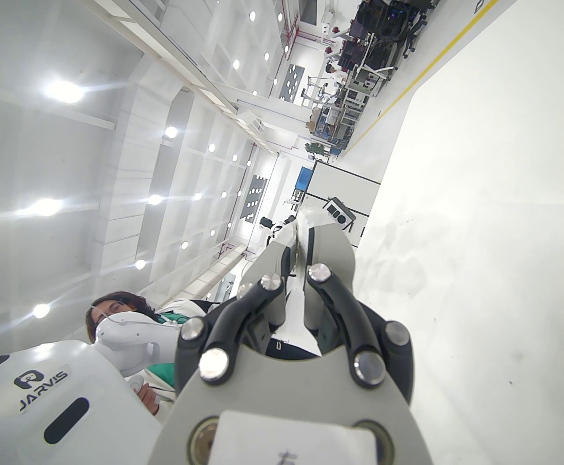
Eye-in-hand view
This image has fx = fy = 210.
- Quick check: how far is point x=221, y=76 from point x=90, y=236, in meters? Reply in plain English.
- Straight-line distance, point x=221, y=76 to point x=90, y=236: 4.040 meters.
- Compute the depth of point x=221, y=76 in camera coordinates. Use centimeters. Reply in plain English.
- The distance between the lens and point x=221, y=76 is 445.1 centimeters.
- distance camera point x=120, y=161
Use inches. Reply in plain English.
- The distance between the lens and point x=120, y=161 is 119.5 inches.
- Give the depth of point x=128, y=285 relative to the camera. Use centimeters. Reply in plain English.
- From where the picture was taken, point x=128, y=285 is about 401.0 centimeters away.
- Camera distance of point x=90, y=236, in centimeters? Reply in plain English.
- The range from the camera to point x=90, y=236 is 306.9 centimeters.
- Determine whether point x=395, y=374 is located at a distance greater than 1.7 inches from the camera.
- yes
